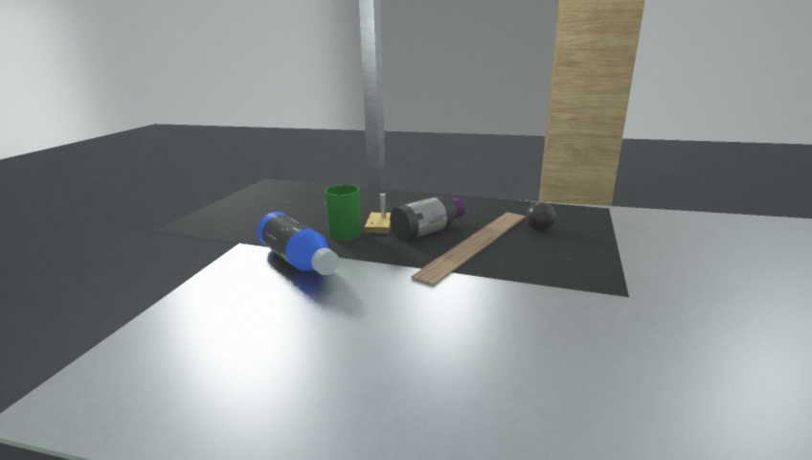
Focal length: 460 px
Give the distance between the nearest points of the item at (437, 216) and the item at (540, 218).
3.6 in.
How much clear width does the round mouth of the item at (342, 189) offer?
1.8 in.
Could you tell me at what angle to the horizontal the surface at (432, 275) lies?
0°.
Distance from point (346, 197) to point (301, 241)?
4.5 in.
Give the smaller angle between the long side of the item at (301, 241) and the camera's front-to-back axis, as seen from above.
40°.
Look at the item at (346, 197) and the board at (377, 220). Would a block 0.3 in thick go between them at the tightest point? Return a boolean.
False
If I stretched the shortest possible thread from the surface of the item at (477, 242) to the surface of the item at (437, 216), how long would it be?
1.5 in.
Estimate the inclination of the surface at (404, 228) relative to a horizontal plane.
90°.
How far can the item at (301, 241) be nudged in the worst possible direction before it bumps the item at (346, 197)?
1.8 in.
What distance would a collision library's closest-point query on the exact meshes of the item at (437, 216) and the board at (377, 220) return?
0.4 in.
